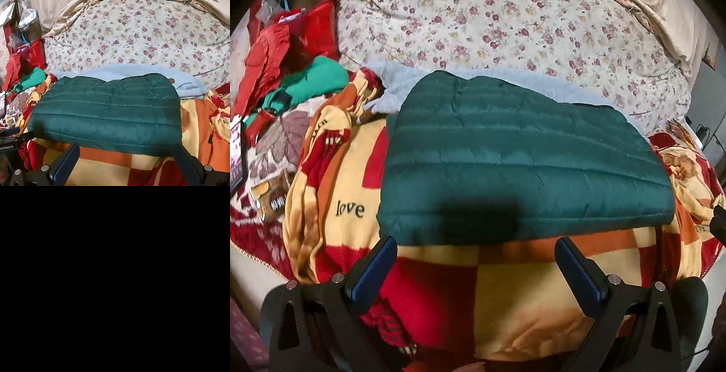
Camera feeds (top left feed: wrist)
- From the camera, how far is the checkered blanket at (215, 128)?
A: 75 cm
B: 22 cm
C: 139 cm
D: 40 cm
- B
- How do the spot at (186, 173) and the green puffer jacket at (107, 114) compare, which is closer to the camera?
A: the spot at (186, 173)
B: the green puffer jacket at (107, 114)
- A
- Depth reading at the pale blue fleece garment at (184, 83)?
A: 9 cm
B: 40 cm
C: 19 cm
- B
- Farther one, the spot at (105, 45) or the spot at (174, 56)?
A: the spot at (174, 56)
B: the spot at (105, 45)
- B
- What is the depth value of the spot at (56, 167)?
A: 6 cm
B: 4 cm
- A
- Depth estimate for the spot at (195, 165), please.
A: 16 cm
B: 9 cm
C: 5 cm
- C
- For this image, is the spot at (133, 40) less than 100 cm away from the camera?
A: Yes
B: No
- A
